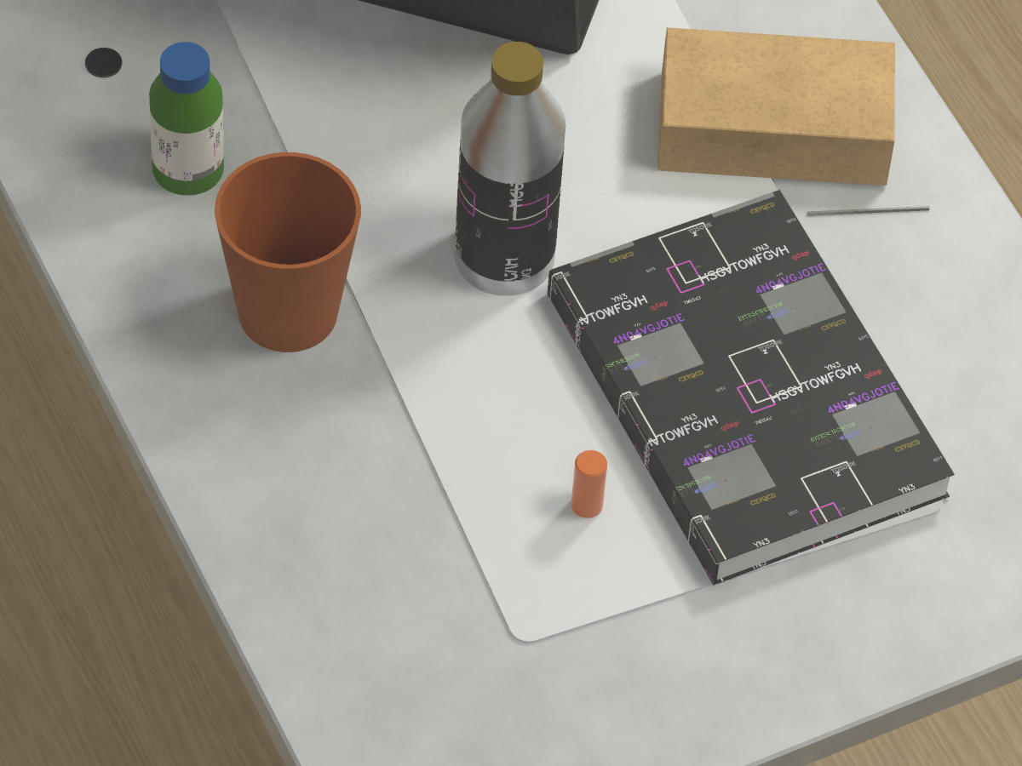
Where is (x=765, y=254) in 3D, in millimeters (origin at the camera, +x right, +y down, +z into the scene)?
(155, -78, 2719)

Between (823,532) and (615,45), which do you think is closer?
(823,532)

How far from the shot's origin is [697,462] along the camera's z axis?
8.626 ft

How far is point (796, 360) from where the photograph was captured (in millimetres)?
2674

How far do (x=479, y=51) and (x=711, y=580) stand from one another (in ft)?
1.369

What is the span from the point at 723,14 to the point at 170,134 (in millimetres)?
383

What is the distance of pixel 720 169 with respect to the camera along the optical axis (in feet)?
9.115

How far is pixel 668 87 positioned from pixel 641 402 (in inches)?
8.81

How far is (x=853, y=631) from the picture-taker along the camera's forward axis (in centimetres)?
259.8

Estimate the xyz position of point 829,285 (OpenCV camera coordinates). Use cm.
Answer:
(19.3, -5.9, 270.7)

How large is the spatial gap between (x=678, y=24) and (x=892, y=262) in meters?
0.224

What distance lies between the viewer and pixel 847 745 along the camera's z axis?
2.580 metres

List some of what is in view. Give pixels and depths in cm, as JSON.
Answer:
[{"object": "bottle", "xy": [509, 176], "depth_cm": 262.6}, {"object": "cup", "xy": [288, 246], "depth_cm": 270.8}]

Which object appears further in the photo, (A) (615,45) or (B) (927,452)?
(A) (615,45)

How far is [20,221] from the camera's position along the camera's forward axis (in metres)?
2.745

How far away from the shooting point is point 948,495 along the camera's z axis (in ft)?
8.698

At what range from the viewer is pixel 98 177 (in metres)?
2.766
